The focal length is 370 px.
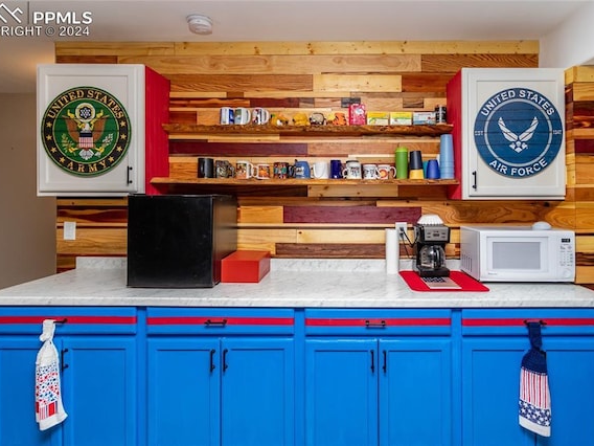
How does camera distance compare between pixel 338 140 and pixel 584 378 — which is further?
pixel 338 140

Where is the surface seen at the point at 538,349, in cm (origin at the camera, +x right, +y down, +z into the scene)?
(115, 60, 179)

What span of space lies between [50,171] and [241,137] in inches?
46.7

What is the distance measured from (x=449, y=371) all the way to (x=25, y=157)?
14.4ft

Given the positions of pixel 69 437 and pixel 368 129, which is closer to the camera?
pixel 69 437

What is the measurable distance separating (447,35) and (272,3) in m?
1.18

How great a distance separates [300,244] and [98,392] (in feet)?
4.67

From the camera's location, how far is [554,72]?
86.1 inches

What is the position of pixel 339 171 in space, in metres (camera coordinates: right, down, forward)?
(0.27, -0.33, 2.40)

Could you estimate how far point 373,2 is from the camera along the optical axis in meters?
2.07

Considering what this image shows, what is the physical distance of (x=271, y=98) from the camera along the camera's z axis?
8.44 ft

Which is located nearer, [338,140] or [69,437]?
[69,437]

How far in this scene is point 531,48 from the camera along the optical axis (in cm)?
251

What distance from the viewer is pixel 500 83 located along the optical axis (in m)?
2.18

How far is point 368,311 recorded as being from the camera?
6.04ft

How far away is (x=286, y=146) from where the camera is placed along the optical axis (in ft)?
8.37

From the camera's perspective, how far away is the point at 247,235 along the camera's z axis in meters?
2.58

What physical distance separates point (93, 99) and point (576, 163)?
2858 mm

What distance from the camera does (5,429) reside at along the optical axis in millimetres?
1823

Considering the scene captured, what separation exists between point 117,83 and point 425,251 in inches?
83.6

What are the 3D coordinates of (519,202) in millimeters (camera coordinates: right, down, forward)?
(1471, -135, 2471)
